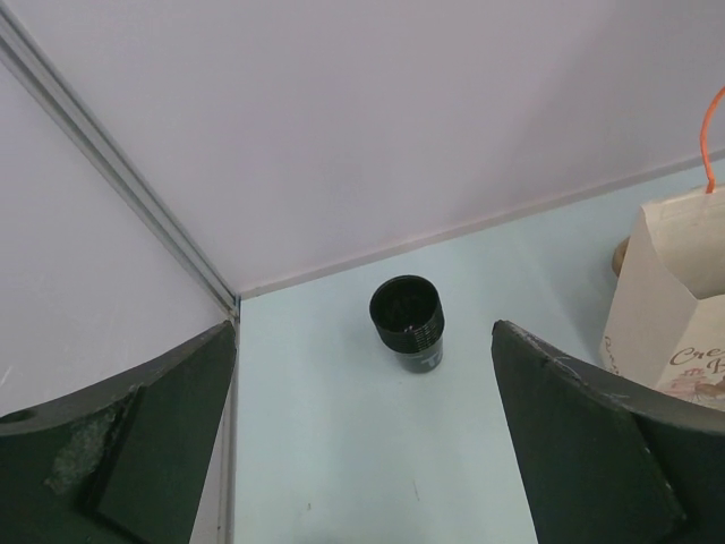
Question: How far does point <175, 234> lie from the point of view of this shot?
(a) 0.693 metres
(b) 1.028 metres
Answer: (a)

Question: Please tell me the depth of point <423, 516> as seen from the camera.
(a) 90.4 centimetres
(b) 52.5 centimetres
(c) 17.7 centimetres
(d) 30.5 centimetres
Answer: (b)

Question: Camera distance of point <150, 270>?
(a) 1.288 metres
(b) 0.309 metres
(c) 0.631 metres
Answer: (c)

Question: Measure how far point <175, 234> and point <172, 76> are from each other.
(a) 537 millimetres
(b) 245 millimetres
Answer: (b)

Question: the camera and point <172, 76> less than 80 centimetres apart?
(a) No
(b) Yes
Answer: (b)

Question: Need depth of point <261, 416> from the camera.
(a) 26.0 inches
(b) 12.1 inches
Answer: (a)

